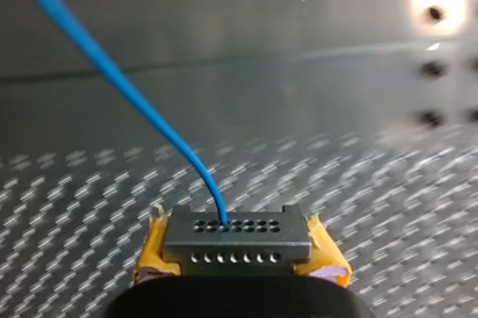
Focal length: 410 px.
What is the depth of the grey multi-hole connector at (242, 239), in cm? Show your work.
Physical size ≈ 4.4 cm
Edge pixels: (164, 239), (310, 239)
Size in pixels = 310 − 164 = 146 px
Depth = focal length × physical size / size in pixels = 410 × 4.4 / 146 = 12.4 cm
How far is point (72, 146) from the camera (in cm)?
27.0
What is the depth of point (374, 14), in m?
0.225
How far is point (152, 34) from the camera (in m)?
0.238
